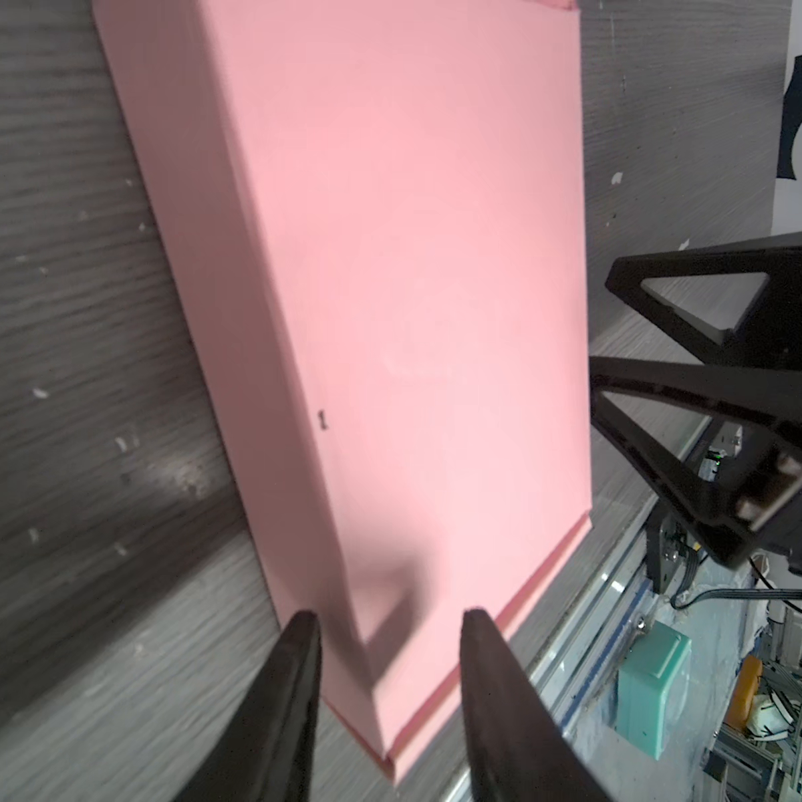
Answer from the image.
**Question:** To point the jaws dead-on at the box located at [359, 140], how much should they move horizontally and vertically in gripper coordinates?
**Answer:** left 0.1 in, then up 3.5 in

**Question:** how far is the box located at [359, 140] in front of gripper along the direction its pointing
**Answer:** 1.0 in

